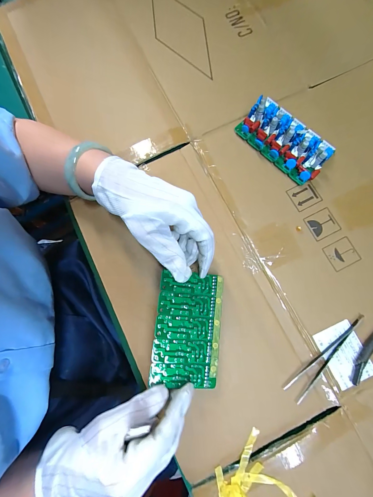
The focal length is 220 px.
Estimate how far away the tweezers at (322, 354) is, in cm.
27.4
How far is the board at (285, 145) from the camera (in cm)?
31.8
